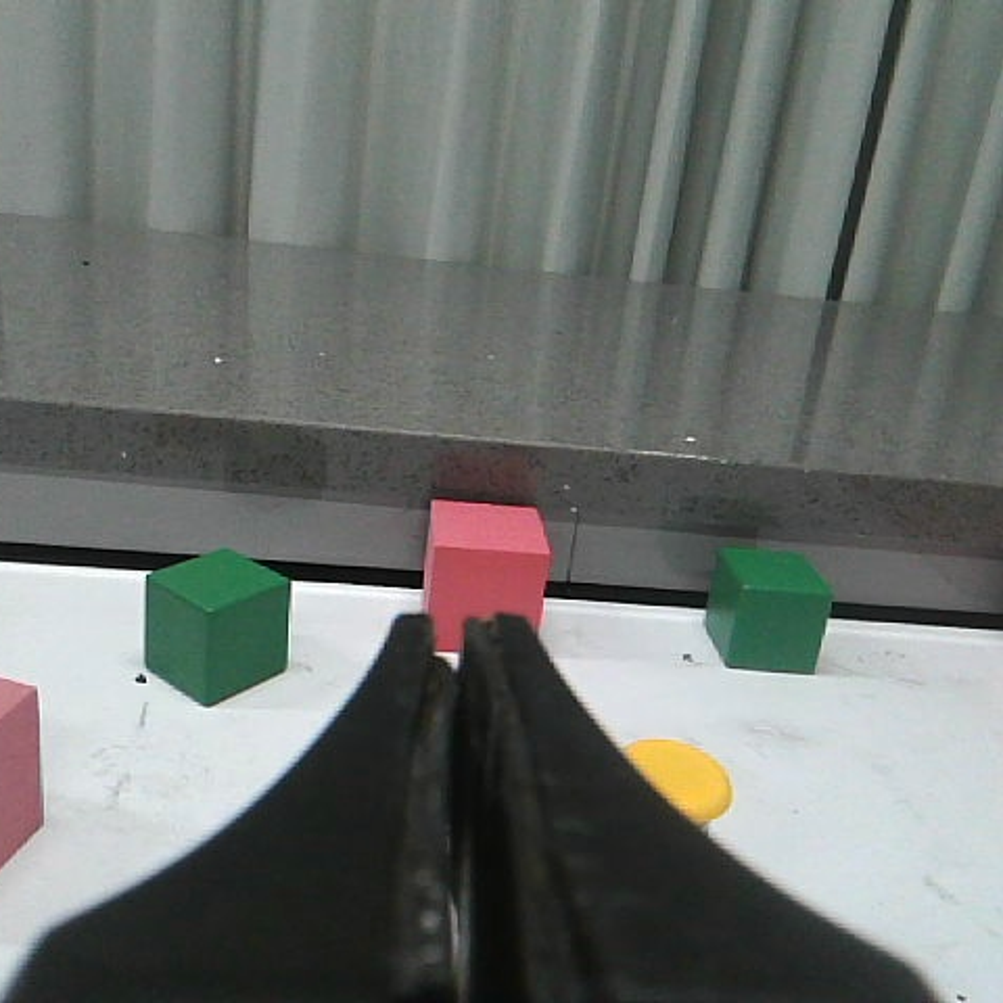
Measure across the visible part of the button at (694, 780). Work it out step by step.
Actual span ≈ 3.3 cm
Opposite edges: (652, 739), (726, 812)
Span in the image = √((726 − 652)² + (812 − 739)²) = 104 px
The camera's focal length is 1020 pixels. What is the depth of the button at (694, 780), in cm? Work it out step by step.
Depth = focal length × actual span / span in the image = 1020 × 3.3 / 104 = 32.4 cm
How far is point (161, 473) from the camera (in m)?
0.561
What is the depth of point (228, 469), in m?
0.562
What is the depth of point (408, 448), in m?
0.560
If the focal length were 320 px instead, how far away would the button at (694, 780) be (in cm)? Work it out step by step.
Depth = focal length × actual span / span in the image = 320 × 3.3 / 104 = 10.2 cm
